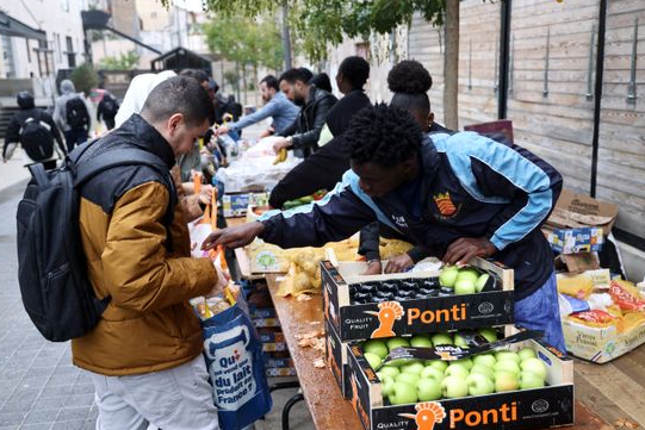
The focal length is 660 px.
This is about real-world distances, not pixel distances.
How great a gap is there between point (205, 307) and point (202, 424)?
511 millimetres

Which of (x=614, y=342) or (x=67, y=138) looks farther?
(x=67, y=138)

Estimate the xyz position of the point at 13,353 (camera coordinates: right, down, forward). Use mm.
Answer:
(-2554, 1144, 5501)

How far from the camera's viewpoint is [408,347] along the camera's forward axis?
233 centimetres

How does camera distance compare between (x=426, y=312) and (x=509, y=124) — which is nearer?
(x=426, y=312)

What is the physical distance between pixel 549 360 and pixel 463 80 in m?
7.40

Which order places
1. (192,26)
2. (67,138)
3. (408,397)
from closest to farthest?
(408,397) < (67,138) < (192,26)

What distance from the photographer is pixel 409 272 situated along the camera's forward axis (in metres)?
2.82

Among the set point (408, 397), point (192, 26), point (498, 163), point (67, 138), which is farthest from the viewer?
point (192, 26)

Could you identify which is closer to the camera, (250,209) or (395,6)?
(250,209)

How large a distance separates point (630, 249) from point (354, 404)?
414cm

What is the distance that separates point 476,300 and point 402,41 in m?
9.99

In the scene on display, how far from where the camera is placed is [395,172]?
2458 millimetres

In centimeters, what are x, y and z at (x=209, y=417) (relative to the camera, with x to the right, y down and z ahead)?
(-48, 87, 284)

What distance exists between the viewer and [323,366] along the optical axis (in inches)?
107

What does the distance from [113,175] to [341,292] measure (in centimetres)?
91

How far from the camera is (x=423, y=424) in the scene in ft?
6.67

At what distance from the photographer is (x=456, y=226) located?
8.91 feet

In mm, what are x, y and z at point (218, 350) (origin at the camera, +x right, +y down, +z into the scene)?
(-458, 600, 2927)

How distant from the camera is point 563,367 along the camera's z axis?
2087mm

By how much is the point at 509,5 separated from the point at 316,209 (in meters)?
5.40

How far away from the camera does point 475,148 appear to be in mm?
2524

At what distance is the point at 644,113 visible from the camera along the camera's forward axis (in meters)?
5.30
